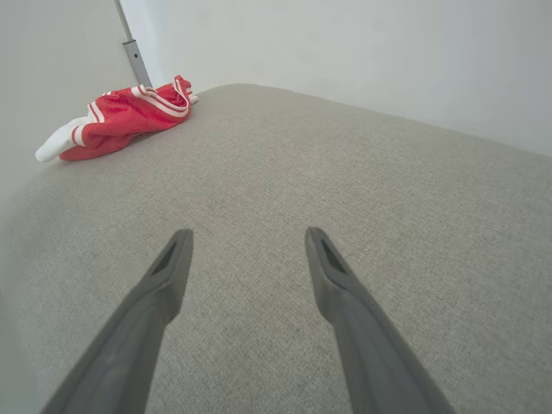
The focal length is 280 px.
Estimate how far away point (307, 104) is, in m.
0.42
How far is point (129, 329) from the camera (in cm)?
6.8
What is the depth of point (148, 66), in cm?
102.3
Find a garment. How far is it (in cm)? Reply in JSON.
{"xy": [138, 110], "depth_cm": 39.3}
